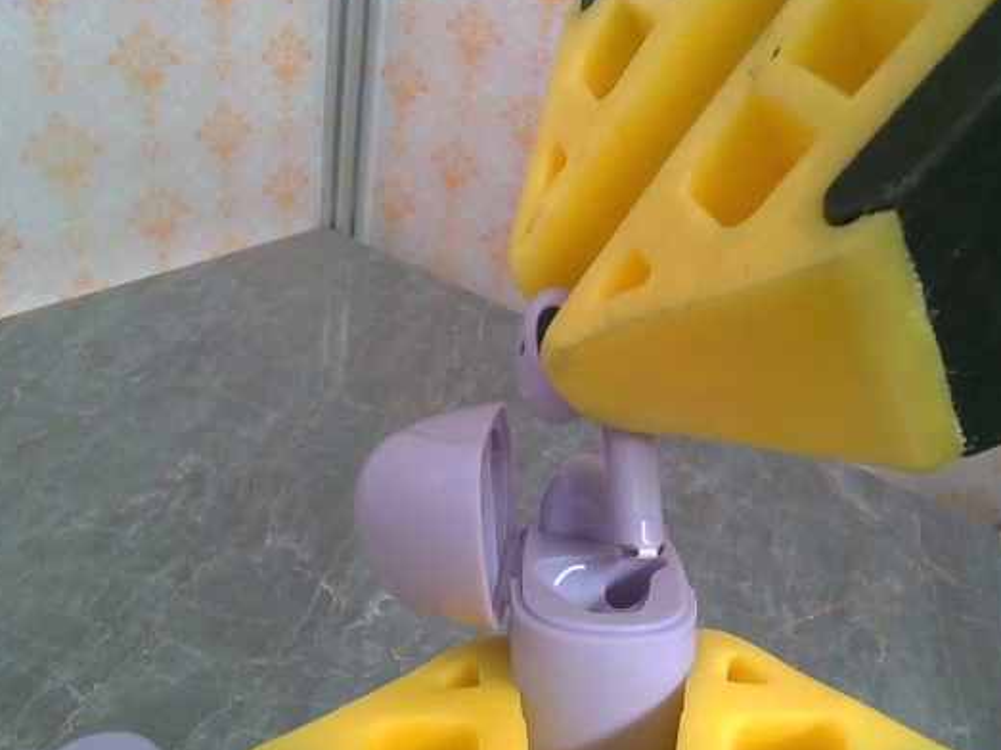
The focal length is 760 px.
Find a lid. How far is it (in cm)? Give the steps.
Pixel: (439, 486)
Edges: (435, 416), (435, 615)
Apparent size = 615 - 416 = 199 px
Real size ≈ 2.2 cm
Depth = focal length * real size / apparent size = 760 * 2.2 / 199 = 8.4 cm
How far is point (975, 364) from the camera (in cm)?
6.4
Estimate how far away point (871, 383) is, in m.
0.064
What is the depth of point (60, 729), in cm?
30.7
